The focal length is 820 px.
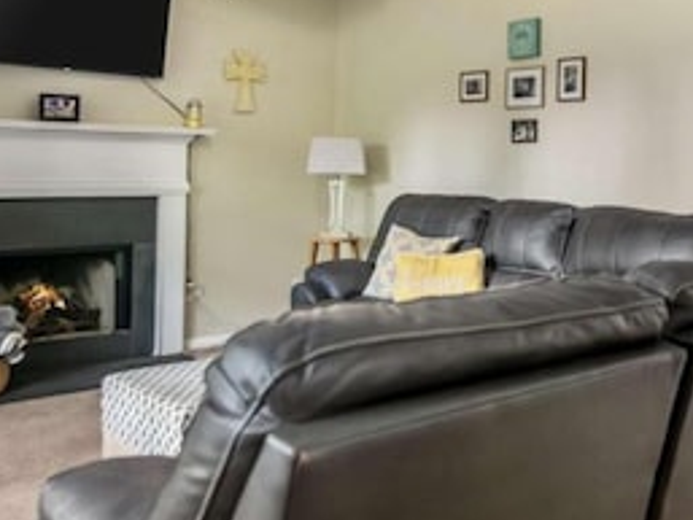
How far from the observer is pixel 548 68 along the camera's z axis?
4.27 m

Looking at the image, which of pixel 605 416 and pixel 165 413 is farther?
pixel 165 413

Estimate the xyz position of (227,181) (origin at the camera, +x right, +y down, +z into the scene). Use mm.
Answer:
(-743, -521, 5337)

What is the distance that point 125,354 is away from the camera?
5.03 meters

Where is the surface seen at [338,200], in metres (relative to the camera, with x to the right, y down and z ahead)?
(-0.04, -0.40, 5.33)

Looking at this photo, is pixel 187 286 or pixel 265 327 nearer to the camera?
pixel 265 327

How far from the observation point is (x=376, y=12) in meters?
5.38

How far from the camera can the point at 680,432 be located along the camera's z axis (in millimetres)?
1476

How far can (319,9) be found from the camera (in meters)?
5.59

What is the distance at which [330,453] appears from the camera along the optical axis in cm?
97

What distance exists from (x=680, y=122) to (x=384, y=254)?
1.64 meters

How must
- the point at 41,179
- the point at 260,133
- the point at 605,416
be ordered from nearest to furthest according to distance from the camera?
1. the point at 605,416
2. the point at 41,179
3. the point at 260,133

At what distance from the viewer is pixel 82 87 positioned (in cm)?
475

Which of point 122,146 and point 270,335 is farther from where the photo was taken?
point 122,146

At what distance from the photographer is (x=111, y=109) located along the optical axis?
485 cm

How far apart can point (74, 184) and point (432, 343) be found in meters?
3.95

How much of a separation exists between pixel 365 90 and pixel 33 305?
2433 millimetres

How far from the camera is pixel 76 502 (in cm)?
156

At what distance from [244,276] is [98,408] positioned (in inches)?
60.1

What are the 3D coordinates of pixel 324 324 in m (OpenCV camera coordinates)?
(-0.02, 0.08, 1.11)

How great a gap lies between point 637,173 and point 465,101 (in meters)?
1.26

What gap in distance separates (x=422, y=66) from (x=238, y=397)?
4.26 meters

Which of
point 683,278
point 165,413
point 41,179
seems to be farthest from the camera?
point 41,179
